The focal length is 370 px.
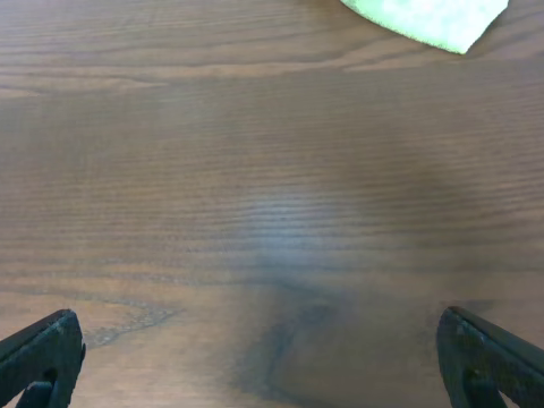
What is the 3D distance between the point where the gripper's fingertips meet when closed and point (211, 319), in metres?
0.103

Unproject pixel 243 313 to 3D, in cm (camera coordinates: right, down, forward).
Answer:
(-1.5, 5.7, 19.1)

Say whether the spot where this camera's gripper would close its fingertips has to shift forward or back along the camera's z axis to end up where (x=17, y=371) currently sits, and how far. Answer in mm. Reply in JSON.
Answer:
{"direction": "back", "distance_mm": 26}

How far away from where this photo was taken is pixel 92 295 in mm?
200

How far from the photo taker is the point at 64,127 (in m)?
0.271

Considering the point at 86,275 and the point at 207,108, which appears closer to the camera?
the point at 86,275

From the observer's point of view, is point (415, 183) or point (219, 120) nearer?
point (415, 183)

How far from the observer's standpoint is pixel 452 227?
0.692ft

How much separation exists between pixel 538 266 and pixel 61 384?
0.219m

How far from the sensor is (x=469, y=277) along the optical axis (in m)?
0.195

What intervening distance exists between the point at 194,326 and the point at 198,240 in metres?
0.049

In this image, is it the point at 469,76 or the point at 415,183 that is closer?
the point at 415,183

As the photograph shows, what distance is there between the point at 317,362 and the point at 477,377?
0.104m

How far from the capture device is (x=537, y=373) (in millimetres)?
65

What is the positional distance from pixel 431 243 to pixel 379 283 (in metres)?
0.039

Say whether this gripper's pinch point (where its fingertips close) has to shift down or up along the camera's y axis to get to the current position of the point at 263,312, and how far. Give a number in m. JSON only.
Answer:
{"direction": "down", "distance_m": 0.022}

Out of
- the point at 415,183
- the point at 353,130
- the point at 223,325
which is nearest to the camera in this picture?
the point at 223,325

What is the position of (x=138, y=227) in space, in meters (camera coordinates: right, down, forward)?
(-0.082, 0.014, 0.222)

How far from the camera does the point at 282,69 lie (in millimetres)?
288

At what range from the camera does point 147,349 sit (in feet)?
0.602

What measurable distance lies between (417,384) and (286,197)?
0.388 ft

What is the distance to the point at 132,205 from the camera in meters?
0.230

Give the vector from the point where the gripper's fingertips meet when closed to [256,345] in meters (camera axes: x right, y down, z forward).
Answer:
(-0.003, 0.036, 0.088)

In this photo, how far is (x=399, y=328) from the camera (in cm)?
18.4

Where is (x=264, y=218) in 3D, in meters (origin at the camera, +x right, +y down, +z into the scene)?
(-0.005, 0.008, 0.220)

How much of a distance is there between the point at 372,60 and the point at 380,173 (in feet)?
0.352

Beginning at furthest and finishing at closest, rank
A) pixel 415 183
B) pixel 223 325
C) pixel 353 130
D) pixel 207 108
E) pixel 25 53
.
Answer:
pixel 25 53 > pixel 207 108 > pixel 353 130 > pixel 415 183 > pixel 223 325
